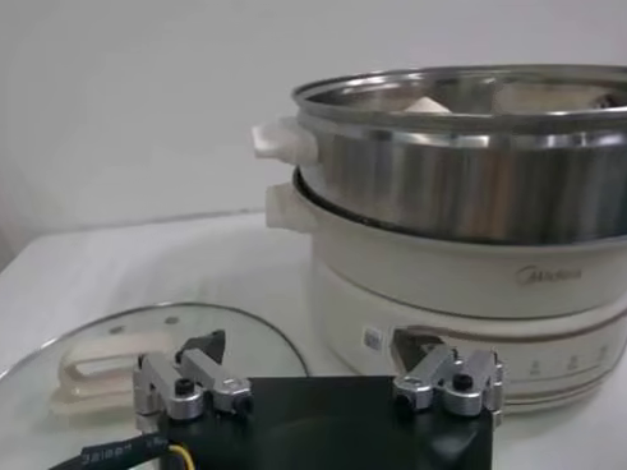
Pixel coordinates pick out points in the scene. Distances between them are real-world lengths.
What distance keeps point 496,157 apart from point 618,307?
15.6 centimetres

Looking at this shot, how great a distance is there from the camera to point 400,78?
453 millimetres

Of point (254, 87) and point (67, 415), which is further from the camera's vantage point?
point (254, 87)

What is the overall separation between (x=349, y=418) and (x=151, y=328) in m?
0.312

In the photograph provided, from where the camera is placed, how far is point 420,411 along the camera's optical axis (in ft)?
0.503

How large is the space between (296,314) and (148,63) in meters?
0.408

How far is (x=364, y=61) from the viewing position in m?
0.621

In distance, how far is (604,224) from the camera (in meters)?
0.240

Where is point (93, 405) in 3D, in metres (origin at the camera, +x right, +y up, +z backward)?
(-0.163, -0.126, -0.299)

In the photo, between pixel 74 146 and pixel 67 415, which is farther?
pixel 74 146

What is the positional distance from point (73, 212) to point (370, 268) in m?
0.545

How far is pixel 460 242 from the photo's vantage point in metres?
0.249

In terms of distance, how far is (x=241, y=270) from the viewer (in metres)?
0.524

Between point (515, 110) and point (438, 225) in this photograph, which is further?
point (515, 110)

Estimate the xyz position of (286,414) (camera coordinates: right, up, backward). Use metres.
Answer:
(-0.010, -0.064, -0.148)

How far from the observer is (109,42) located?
21.72 inches

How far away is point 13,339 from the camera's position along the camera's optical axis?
1.347 ft
